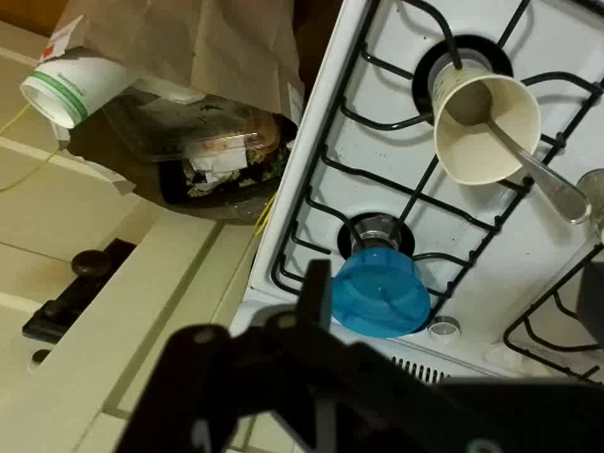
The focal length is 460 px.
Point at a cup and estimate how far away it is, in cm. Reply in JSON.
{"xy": [78, 79], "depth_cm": 48.2}
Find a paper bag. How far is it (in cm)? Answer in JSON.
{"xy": [210, 44], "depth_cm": 55.7}
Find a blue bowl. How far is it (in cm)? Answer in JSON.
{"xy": [380, 296], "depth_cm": 58.3}
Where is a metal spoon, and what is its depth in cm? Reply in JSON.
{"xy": [467, 106], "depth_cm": 42.1}
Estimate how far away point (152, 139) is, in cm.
72.0
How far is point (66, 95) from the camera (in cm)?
47.7
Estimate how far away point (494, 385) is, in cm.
9.5
